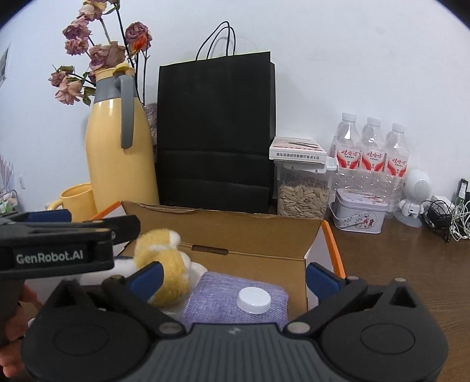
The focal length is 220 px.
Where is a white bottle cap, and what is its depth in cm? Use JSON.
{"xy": [254, 299], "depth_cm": 17.7}
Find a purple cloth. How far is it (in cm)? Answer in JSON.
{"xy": [223, 296], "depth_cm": 19.2}
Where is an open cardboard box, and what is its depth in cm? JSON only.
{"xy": [253, 235], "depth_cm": 31.0}
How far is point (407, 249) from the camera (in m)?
0.318
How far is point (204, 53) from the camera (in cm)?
43.8
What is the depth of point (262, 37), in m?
0.392
